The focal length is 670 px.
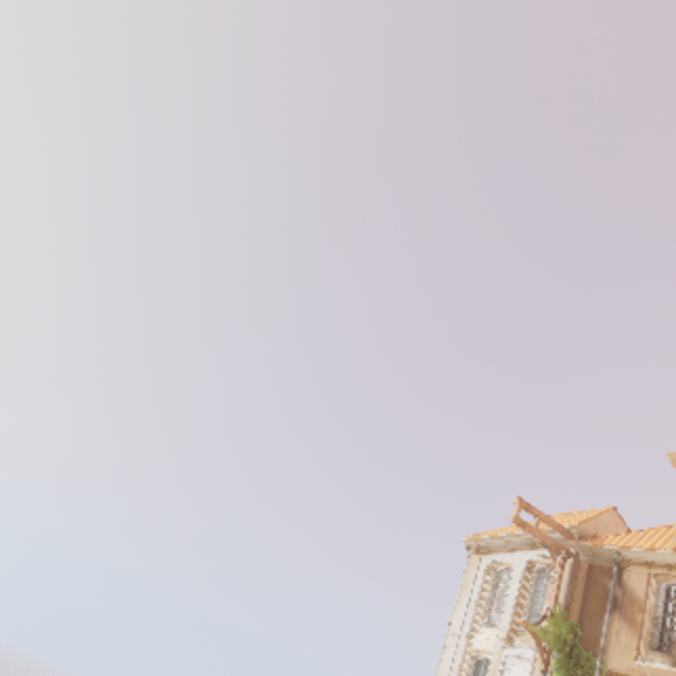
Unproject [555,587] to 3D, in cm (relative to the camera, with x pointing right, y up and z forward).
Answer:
(791, -945, 2462)

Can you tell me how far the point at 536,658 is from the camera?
23975 mm

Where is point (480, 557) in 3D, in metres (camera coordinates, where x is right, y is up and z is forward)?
(6.24, -10.14, 29.71)

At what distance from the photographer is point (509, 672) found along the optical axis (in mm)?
24663

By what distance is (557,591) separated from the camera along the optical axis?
24623 mm

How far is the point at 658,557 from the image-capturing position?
23.9 meters

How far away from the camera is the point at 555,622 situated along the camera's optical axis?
2393 centimetres

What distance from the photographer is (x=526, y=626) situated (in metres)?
23.4

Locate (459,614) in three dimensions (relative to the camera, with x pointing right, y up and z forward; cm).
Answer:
(518, -1230, 2847)

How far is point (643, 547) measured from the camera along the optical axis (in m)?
24.2

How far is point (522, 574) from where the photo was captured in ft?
89.3

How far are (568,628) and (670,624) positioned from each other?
10.8 ft

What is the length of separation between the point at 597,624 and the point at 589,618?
0.36m

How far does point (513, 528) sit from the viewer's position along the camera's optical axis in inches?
1169

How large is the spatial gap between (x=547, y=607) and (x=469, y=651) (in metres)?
4.73

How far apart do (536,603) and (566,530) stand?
3251 millimetres

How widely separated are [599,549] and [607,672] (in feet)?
14.9
